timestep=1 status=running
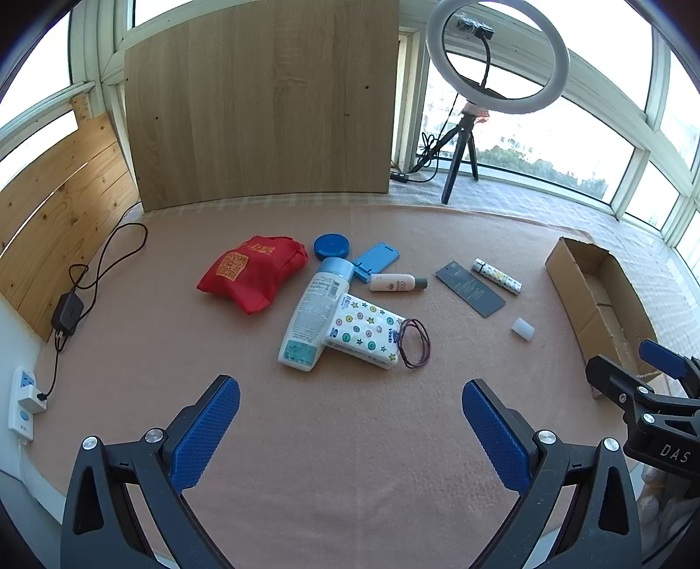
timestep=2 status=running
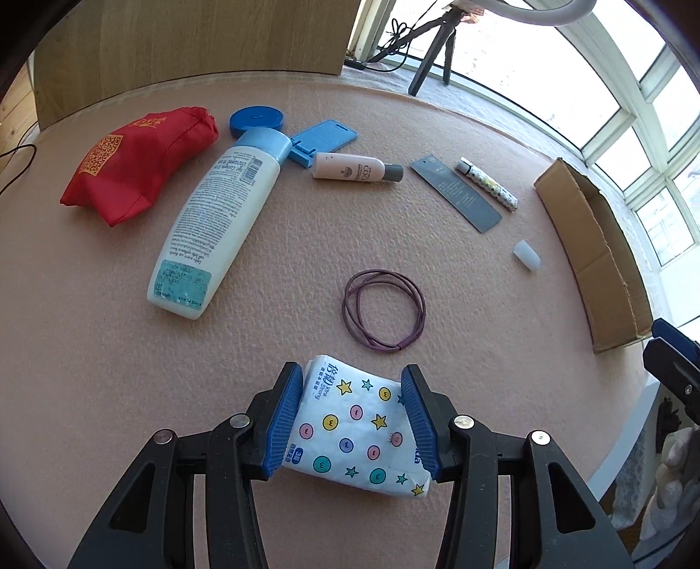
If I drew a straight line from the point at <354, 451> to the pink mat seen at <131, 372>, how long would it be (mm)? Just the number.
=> 125
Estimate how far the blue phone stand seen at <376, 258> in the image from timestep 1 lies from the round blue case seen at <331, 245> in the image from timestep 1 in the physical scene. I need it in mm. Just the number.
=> 65
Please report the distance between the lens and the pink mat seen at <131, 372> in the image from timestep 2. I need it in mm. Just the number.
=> 108
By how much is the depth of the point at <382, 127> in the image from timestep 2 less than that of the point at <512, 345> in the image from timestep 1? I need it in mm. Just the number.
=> 38
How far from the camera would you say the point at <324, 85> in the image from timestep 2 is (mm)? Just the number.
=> 262
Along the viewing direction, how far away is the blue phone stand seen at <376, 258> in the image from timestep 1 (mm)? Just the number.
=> 365
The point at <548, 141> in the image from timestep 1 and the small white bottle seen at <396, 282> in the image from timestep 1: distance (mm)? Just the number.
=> 691
